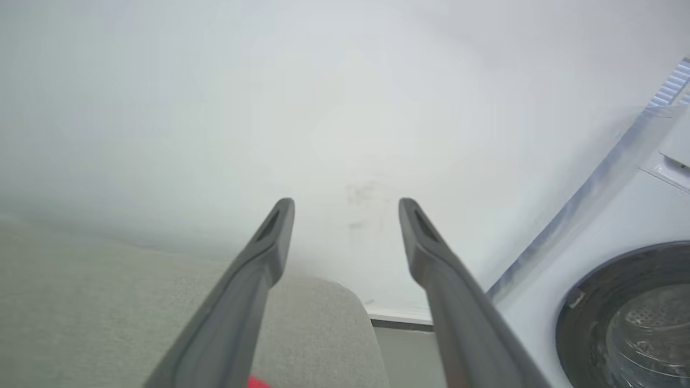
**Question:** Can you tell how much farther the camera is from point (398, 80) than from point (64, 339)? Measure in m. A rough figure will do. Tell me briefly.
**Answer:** The depth gap between point (64, 339) and the farther point (398, 80) is 0.20 m.

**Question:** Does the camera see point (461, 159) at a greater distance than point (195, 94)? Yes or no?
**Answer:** Yes

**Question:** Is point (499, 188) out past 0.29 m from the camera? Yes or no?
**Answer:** Yes

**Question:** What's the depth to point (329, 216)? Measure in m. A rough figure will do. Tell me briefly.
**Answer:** Looking through the camera, point (329, 216) is about 0.58 m away.

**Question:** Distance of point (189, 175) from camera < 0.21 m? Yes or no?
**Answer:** No

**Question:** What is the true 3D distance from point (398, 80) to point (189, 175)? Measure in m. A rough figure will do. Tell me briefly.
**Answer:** The estimated distance from point (189, 175) to point (398, 80) is 0.43 m.

